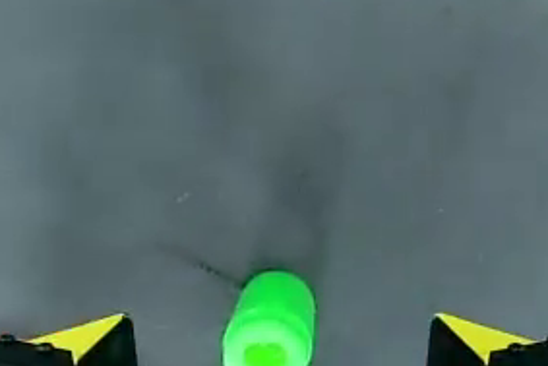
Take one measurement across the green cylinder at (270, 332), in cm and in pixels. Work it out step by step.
Physical size ~ 2.4 cm
Edge pixels: (231, 317), (314, 350)
Size in pixels = sqrt((314 - 231)**2 + (350 - 317)**2) = 89 px
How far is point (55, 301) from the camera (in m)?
0.151
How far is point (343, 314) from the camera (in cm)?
14.9
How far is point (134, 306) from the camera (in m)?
0.151
